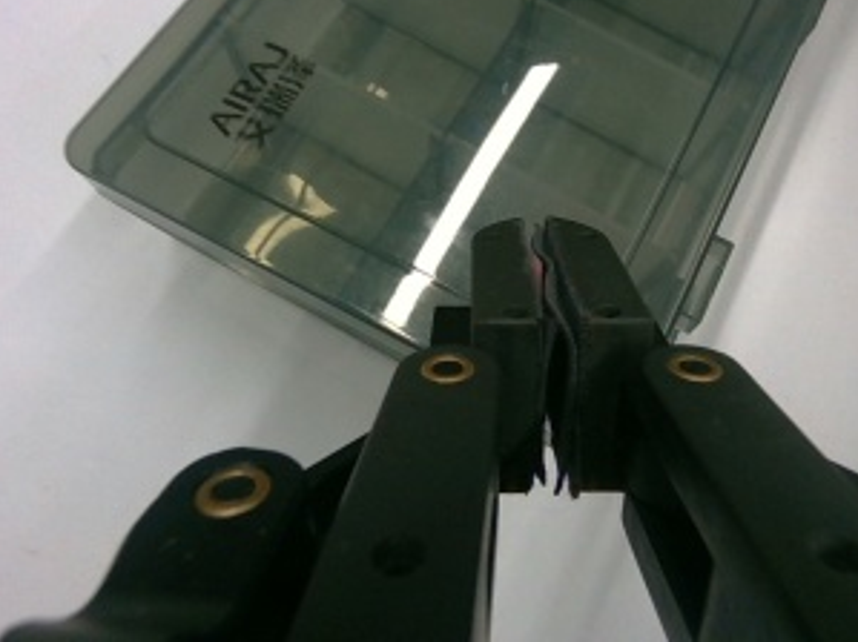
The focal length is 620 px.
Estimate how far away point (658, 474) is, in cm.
7.8
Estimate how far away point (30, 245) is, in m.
0.172
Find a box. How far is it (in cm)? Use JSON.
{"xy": [457, 113], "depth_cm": 15.3}
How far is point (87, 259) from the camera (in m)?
0.173
